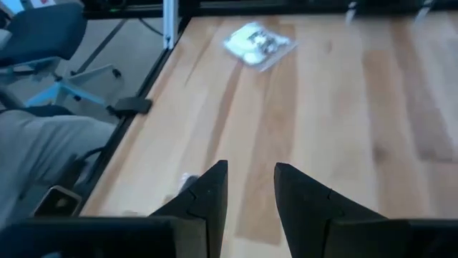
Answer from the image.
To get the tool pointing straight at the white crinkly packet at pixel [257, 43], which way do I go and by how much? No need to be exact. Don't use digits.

Right one inch, up two inches

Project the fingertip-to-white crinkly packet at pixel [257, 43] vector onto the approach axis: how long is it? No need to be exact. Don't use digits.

Twelve inches

